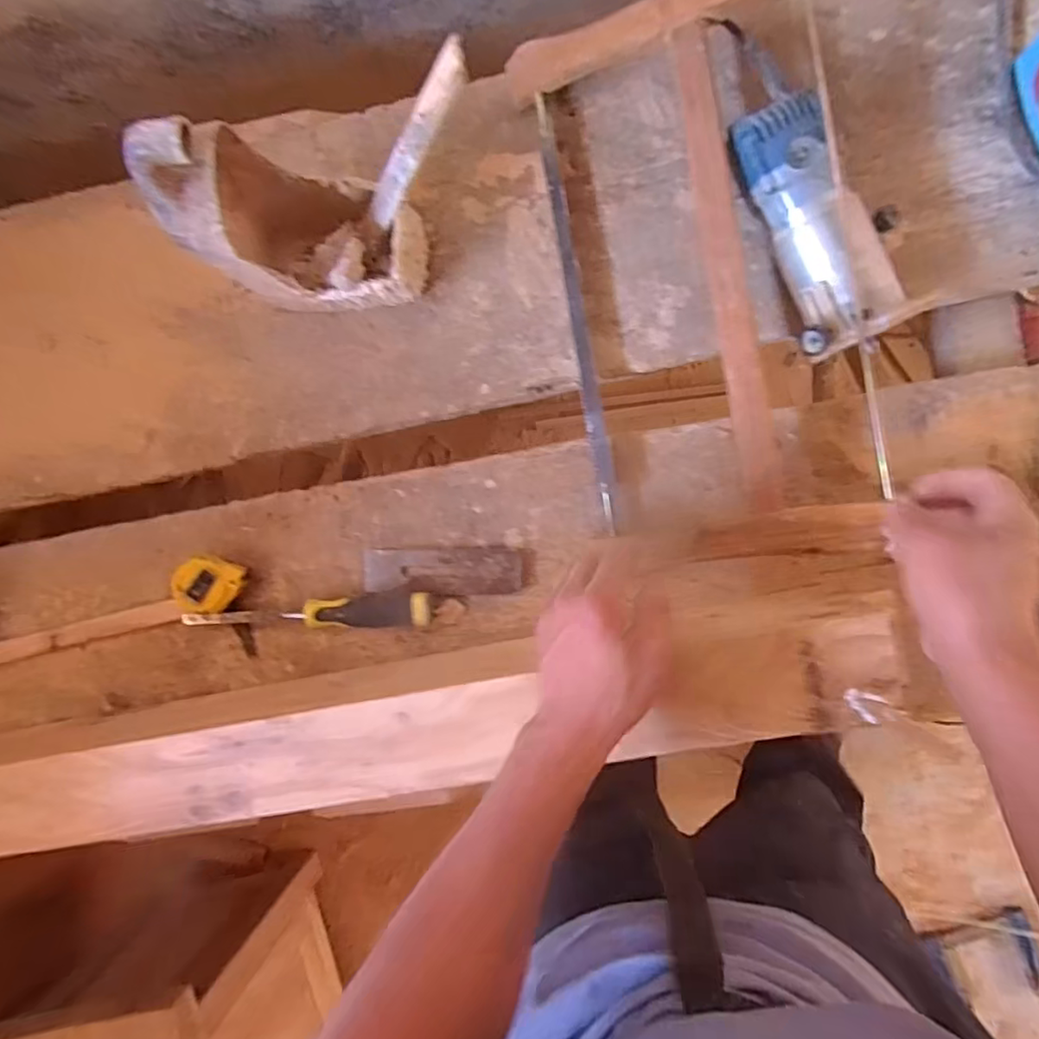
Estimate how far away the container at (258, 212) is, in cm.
48.4
